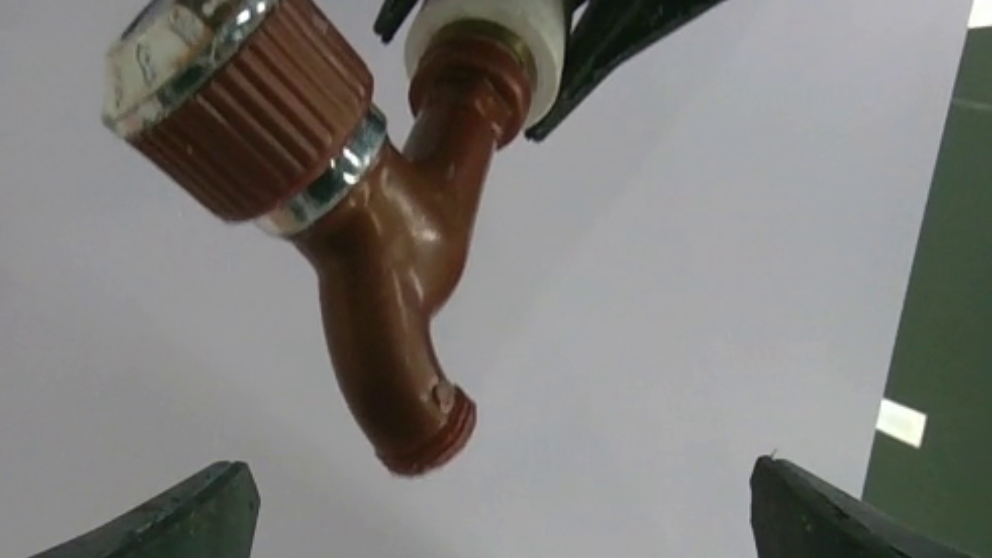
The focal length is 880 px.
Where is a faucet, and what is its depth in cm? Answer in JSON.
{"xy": [243, 110], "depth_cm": 12.8}
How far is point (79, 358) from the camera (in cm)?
66.7
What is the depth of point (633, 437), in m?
0.830
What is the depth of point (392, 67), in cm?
69.0
